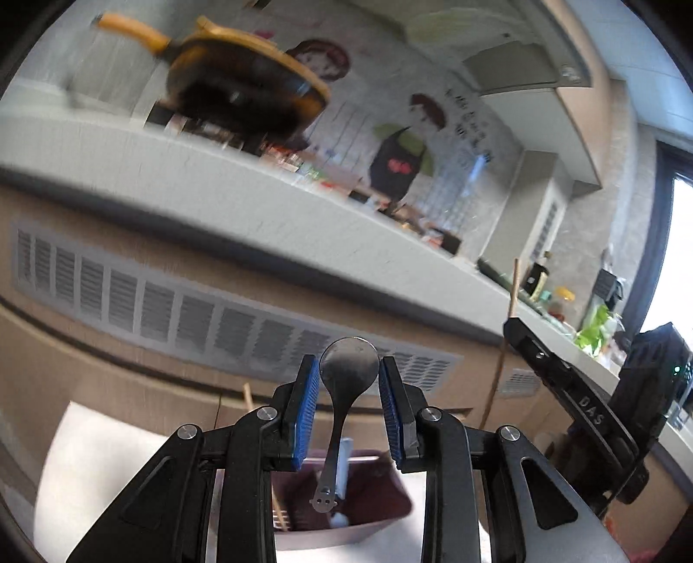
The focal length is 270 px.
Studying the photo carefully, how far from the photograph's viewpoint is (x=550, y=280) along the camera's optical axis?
857mm

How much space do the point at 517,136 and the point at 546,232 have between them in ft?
1.418

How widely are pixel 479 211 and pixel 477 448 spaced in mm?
1068

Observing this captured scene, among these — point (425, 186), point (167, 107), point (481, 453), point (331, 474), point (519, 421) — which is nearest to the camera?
point (481, 453)

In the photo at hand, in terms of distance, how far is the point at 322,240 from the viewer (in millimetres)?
191

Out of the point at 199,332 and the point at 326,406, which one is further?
the point at 326,406

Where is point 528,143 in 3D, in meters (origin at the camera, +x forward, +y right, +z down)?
(0.821, 0.782, -0.642)

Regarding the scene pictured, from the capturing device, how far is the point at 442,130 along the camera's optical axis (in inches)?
29.56

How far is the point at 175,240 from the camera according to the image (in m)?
0.176

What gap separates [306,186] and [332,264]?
2.45 inches

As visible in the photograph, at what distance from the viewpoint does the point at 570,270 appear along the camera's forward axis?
2.602 feet

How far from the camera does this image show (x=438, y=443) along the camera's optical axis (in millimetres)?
64

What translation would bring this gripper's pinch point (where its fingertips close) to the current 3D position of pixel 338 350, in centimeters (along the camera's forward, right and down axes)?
(0.2, -0.4, -0.5)

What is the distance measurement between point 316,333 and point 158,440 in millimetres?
252

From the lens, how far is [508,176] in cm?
91.1

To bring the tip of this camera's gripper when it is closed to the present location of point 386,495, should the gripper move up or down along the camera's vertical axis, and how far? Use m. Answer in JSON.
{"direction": "down", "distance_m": 0.194}

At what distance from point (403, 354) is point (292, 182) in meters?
0.228

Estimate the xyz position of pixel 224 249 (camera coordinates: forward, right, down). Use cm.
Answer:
(19.4, -9.7, -3.4)

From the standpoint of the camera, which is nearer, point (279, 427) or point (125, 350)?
point (279, 427)

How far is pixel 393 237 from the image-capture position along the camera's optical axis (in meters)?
0.209

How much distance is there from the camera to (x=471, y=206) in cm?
91.6

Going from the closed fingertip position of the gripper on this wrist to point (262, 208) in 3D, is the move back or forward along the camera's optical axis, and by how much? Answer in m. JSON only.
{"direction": "forward", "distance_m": 0.037}

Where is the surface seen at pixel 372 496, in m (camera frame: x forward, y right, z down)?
(0.243, 0.029, 0.237)

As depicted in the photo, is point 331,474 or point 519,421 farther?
point 519,421

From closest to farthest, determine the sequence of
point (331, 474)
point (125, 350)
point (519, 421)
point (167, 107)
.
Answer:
point (331, 474) → point (125, 350) → point (167, 107) → point (519, 421)

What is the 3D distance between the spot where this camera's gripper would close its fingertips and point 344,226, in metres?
0.104

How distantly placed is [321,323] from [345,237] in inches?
3.60
